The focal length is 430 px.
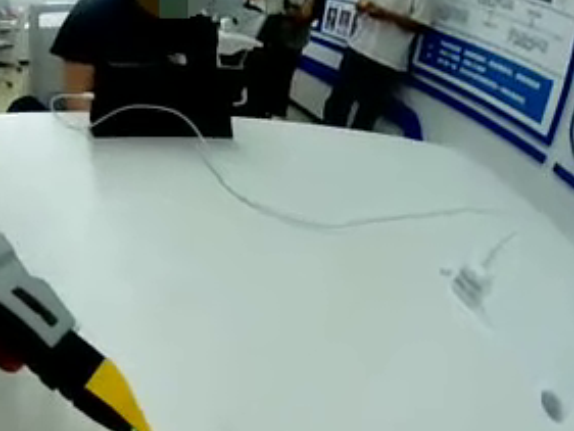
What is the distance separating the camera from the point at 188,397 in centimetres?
26.1

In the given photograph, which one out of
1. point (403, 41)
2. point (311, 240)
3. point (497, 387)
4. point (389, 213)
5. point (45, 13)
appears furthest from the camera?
point (403, 41)

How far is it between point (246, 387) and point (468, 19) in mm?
2696

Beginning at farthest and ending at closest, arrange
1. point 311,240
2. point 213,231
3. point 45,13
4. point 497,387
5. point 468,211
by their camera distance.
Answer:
point 45,13
point 468,211
point 311,240
point 213,231
point 497,387

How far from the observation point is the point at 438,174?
87.7 centimetres

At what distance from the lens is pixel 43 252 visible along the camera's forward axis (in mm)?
338

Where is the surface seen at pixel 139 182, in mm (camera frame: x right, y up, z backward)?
(-175, 41, -496)

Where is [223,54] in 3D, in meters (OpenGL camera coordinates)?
(-0.289, 0.848, -2.142)

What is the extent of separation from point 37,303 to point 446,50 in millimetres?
2842

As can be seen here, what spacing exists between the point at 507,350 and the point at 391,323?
15.7 centimetres

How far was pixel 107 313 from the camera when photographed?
301mm

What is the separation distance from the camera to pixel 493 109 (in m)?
2.266

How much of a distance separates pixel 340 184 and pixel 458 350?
32.5 cm

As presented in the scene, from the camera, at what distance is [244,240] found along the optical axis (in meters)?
0.447

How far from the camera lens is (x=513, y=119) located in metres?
2.144

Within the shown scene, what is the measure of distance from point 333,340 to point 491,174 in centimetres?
90.8

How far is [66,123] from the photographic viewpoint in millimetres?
613

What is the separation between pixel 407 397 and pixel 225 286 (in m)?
0.184

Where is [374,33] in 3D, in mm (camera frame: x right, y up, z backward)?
(606, 1113, -2497)

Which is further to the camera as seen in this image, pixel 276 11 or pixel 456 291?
pixel 276 11

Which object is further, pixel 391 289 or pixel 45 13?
pixel 45 13

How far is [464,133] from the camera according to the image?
2.484m

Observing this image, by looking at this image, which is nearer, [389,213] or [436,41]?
[389,213]
